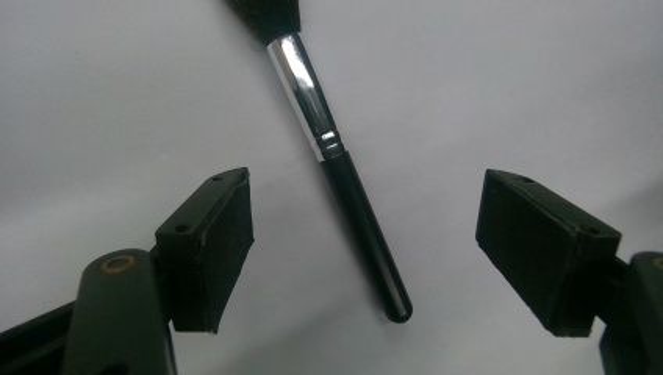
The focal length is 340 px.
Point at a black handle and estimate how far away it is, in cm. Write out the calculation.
Pixel: (340, 169)
Endpoints: (334, 158), (404, 320)
Size in pixels = √((404 - 334)² + (320 - 158)²) = 176 px
Real size ≈ 7.1 cm
Depth = focal length · real size / size in pixels = 340 · 7.1 / 176 = 13.7 cm
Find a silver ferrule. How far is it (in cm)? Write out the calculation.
Pixel: (286, 50)
Endpoints: (281, 38), (334, 155)
Size in pixels = √((334 - 281)² + (155 - 38)²) = 128 px
Real size ≈ 4.6 cm
Depth = focal length · real size / size in pixels = 340 · 4.6 / 128 = 12.2 cm
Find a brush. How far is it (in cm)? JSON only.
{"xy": [269, 16], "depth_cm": 11.8}
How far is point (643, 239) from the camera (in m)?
0.186
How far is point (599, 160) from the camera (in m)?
0.176
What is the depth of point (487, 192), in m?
0.095
